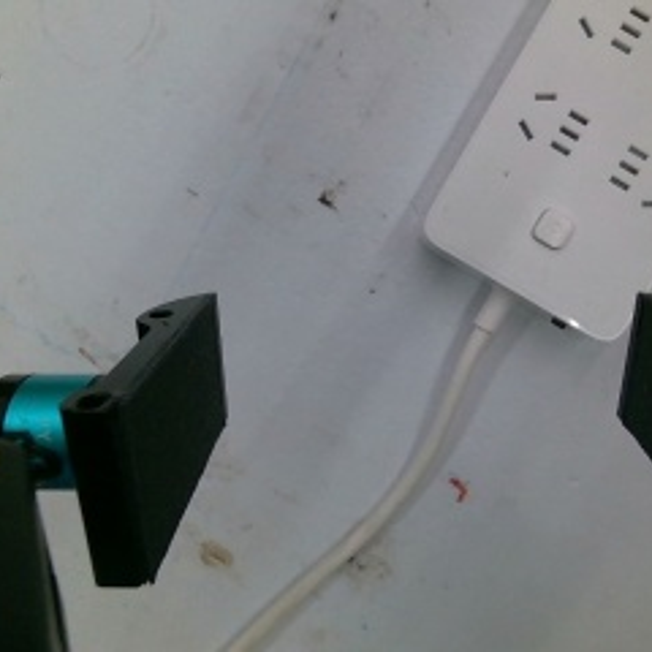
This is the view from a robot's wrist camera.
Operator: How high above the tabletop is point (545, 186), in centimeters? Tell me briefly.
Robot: It's 2.9 cm up.
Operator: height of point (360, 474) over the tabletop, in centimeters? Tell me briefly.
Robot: It's 0.0 cm up.
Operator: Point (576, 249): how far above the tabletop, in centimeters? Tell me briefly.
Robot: Its height is 2.9 cm.
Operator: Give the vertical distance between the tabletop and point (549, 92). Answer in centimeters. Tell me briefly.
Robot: Its height is 2.9 cm.
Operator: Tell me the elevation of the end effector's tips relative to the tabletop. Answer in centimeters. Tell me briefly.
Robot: The drop is 13.6 cm.
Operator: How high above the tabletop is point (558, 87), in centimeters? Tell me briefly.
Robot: Its height is 2.9 cm.
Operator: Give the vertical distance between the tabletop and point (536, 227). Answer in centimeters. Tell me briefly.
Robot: It's 3.1 cm up.
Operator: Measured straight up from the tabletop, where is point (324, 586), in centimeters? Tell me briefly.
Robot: It's 0.0 cm up.
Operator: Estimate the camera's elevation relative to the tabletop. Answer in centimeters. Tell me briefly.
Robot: The camera is at 24.9 cm.
